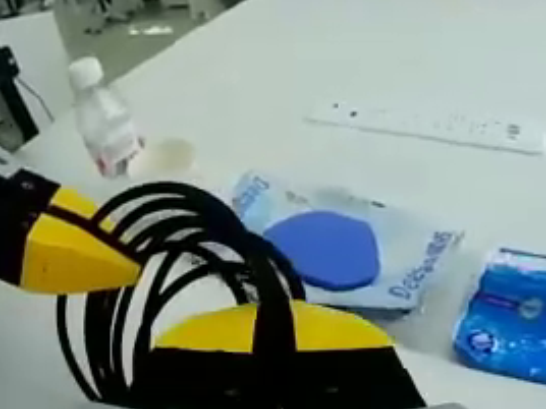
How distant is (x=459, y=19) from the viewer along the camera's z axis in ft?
2.198

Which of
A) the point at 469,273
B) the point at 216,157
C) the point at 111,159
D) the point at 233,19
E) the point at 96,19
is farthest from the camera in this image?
the point at 96,19

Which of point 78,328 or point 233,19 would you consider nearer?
point 78,328

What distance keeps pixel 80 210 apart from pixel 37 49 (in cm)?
207.3

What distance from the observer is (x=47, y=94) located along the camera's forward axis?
190.9 centimetres

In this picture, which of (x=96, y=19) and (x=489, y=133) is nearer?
(x=489, y=133)

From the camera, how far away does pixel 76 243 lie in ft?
0.487

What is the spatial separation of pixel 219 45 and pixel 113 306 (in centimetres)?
73.1

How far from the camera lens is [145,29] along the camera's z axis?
364.0cm

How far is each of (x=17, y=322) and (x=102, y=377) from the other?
0.285 metres

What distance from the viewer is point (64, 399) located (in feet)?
0.975

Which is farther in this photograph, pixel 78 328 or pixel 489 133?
pixel 489 133

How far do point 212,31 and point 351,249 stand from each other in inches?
28.11

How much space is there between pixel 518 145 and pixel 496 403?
27.9 cm

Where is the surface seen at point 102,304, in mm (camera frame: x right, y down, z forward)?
(-71, 46, 172)

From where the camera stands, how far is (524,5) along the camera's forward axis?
661 mm

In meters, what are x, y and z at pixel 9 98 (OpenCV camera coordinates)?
(-0.513, -0.181, 0.704)

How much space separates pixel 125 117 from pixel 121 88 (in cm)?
41.9

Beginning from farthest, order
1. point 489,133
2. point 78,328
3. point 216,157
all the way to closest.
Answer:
point 216,157 → point 489,133 → point 78,328

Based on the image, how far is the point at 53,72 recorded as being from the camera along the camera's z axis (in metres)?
1.893

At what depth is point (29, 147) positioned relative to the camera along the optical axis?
65.3cm

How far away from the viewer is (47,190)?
6.73 inches

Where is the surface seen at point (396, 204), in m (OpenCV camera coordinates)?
(0.114, 0.003, 0.390)
